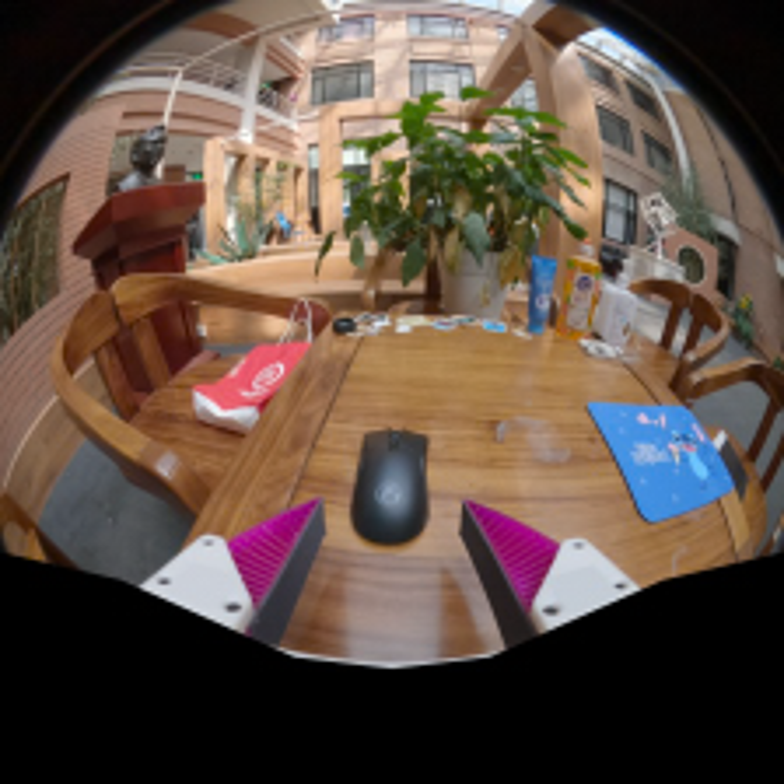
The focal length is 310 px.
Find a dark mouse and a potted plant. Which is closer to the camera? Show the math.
Dark mouse: at (390, 491), depth ≈ 22.3 cm
Potted plant: at (470, 204), depth ≈ 82.4 cm
Comparison: 22.3 < 82.4
Answer: dark mouse
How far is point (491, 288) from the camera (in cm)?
94.3
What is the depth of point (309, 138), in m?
5.302
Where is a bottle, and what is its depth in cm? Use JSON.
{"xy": [582, 274], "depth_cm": 48.9}
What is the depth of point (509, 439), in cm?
31.6
